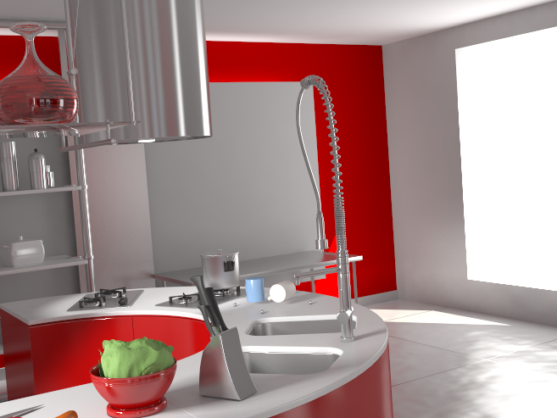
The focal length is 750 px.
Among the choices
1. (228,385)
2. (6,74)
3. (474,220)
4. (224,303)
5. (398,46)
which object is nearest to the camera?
(228,385)

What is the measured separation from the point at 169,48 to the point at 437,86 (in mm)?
4192

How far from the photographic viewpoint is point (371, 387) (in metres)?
2.32

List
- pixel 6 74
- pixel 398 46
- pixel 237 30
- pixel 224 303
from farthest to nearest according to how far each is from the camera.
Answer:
pixel 398 46, pixel 237 30, pixel 6 74, pixel 224 303

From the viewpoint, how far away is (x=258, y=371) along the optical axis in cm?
260

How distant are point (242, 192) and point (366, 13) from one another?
180 cm

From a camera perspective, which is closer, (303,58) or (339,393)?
(339,393)

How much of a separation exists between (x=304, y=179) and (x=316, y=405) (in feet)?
15.8

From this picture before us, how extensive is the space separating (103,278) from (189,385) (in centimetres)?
371

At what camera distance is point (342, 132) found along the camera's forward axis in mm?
7384

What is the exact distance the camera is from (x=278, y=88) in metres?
6.63

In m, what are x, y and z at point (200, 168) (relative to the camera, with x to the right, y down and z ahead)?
(-0.65, -0.34, 6.23)

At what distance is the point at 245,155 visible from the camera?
6.46m

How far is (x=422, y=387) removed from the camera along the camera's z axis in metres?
4.81

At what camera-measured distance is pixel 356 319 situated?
115 inches

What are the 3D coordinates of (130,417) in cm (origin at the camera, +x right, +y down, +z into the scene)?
(-38, 53, 192)

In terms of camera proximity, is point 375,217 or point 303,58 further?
point 375,217

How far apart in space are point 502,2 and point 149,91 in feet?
11.5

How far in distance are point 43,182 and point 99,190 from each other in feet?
2.29

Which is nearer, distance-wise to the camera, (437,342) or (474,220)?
(437,342)

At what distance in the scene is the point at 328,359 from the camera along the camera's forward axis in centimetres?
251

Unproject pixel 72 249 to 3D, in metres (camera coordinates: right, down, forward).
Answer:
(-1.56, 0.31, 5.68)

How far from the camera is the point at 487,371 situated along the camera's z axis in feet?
16.6
